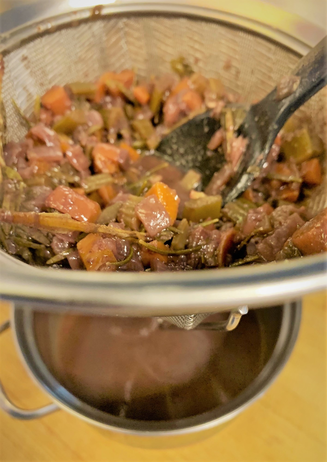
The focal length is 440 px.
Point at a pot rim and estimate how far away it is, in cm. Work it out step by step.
Pixel: (156, 428)
Edge pixels: (38, 384), (276, 377)
Span in the image = √((276 − 38)² + (384 − 377)²) = 238 px
Actual span ≈ 16.5 cm
Distance from the camera = focal length × actual span ÷ span in the image = 440 × 16.5 ÷ 238 = 30.5 cm
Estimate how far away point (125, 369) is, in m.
0.337
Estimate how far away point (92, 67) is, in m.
0.427
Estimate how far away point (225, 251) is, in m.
0.321
